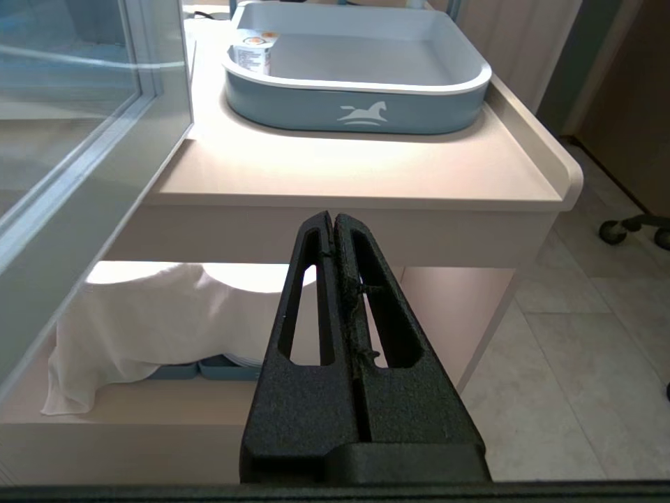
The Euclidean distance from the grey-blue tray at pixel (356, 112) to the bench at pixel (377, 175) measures 0.097 metres.
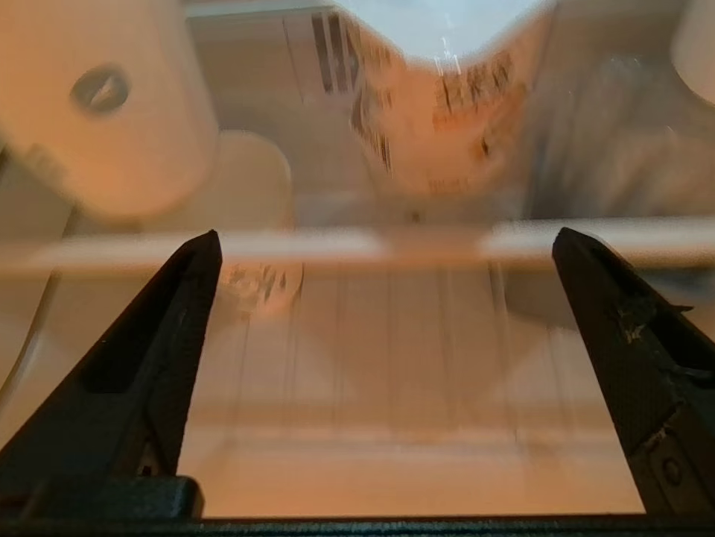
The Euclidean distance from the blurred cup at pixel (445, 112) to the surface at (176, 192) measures 0.093 metres.
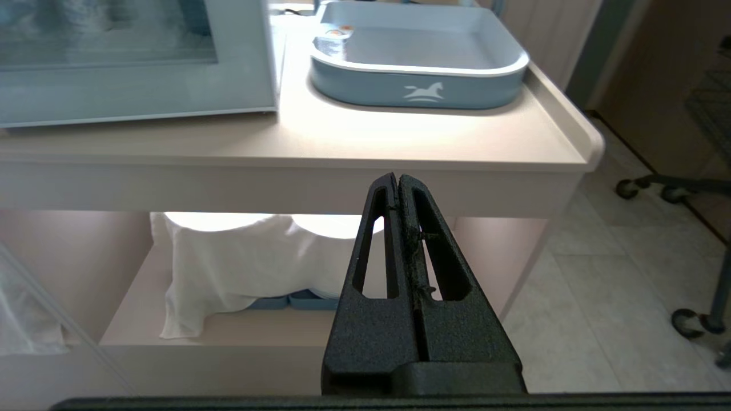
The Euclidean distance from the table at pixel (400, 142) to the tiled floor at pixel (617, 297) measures 1.354 metres.
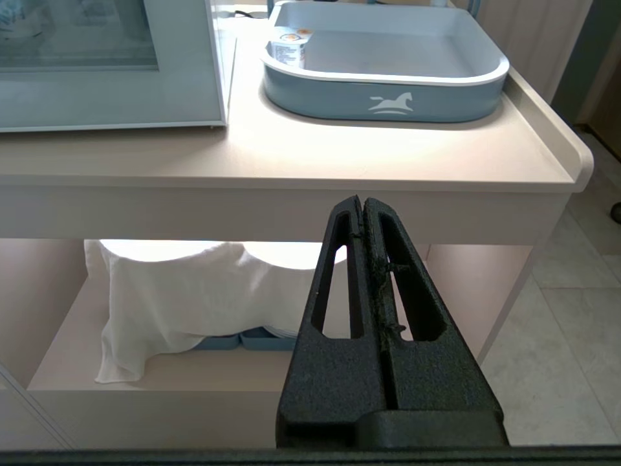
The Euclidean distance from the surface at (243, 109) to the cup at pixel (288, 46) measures 0.106 metres.
